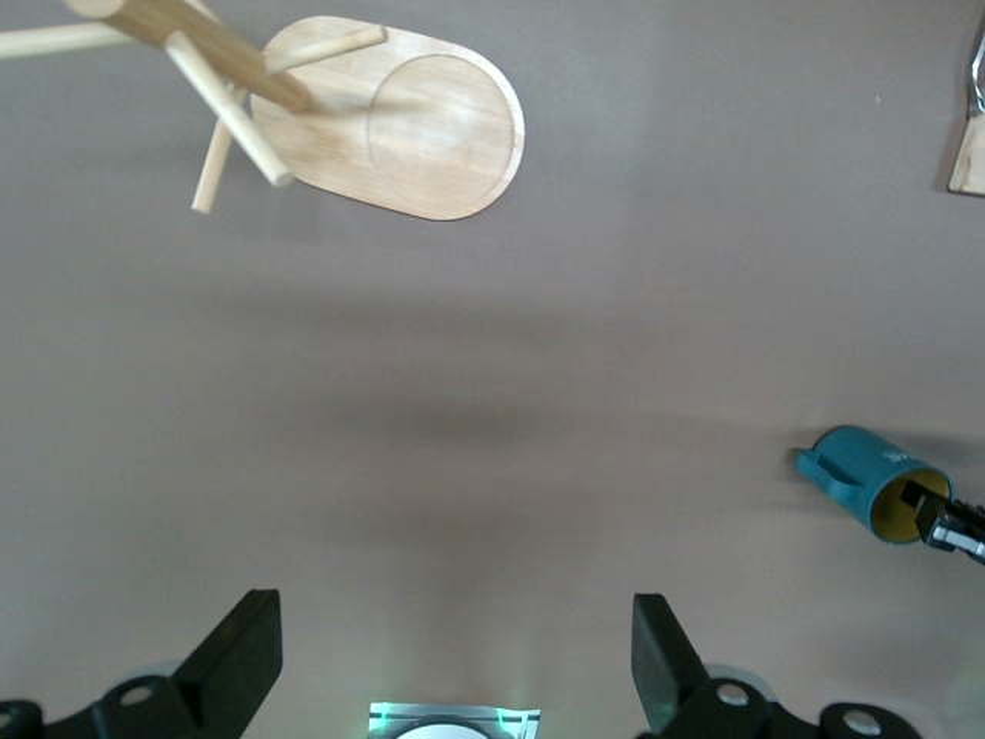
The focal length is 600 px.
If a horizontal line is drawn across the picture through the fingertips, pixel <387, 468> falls above it.
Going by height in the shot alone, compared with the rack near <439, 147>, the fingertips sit lower.
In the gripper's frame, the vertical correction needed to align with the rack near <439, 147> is 22 centimetres up.
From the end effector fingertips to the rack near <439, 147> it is 41 centimetres.
